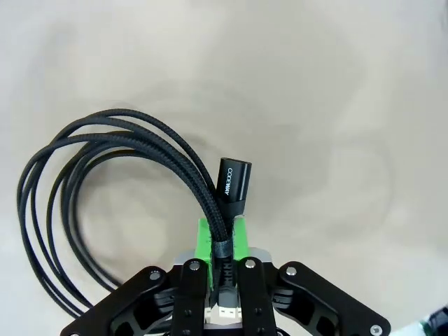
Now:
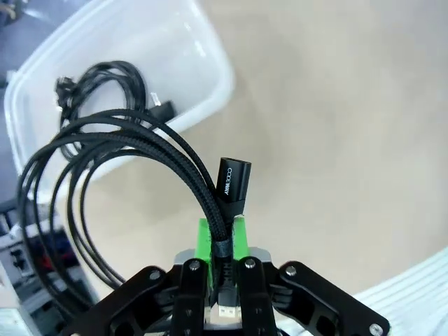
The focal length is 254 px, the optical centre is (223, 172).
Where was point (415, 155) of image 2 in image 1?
hidden
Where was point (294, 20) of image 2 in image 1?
out of view
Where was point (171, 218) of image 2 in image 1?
out of view
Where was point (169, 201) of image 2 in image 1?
out of view
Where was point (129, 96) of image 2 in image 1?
out of view
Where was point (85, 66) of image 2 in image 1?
out of view
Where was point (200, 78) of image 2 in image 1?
out of view
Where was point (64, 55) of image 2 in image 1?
out of view
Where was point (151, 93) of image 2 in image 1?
out of view
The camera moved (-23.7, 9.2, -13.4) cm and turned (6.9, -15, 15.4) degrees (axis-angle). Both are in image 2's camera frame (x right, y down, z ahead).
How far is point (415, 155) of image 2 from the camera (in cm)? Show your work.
Match in image 1: hidden, so can't triangulate
Estimated depth ≈ 30.7 cm
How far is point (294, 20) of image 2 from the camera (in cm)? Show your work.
Match in image 1: out of view, so can't triangulate
Estimated depth ≈ 31.8 cm
